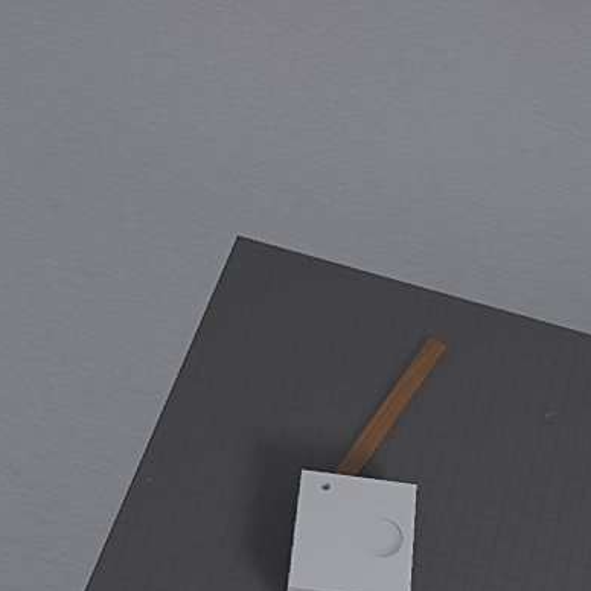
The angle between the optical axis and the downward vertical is 34 degrees.
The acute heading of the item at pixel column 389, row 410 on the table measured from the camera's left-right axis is 57 degrees.
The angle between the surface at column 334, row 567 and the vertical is 90 degrees.
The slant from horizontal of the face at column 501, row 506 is 0 degrees.
